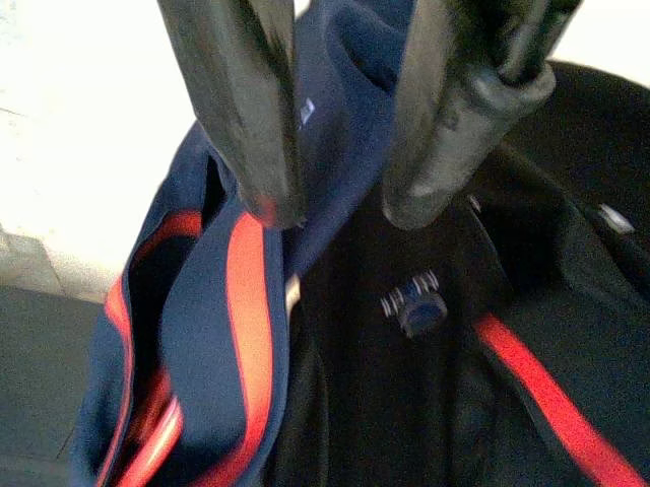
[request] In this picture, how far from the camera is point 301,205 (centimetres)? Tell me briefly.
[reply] The camera's distance to point 301,205 comes out to 8.5 cm.
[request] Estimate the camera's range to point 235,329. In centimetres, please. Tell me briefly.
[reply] Point 235,329 is at a depth of 10.5 cm.
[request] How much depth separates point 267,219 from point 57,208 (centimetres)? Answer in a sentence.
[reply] Seen from the camera, point 57,208 lies further off than point 267,219 by about 92.1 cm.
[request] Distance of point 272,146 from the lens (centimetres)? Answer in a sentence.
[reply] The estimated depth of point 272,146 from the camera is 6.6 cm.
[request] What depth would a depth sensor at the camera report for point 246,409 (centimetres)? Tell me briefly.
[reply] Point 246,409 lies at roughly 10.4 cm from the camera.
